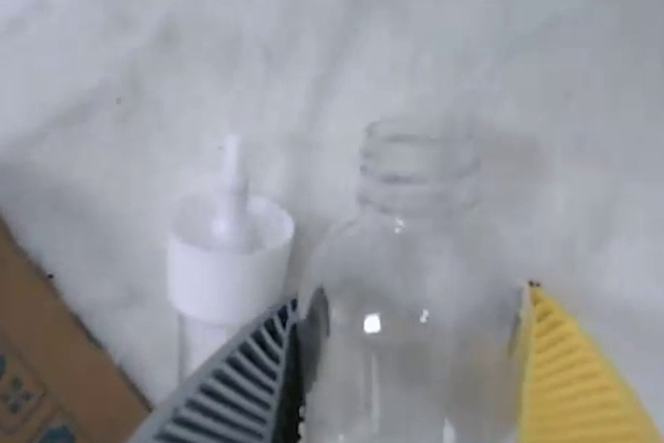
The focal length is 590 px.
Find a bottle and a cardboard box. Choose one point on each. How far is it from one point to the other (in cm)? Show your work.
Bottle: pixel (409, 306), depth ≈ 13.6 cm
Cardboard box: pixel (56, 407), depth ≈ 12.1 cm
Difference across the image ≈ 7.5 cm
Depth difference = 13.6 - 12.1 = 1.5 cm
Distance = √(difference across the image² + depth difference²) = √(7.5² + 1.5²) = 7.6 cm
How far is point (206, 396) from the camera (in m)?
0.104
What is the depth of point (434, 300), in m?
0.136
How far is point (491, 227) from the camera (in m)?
0.127
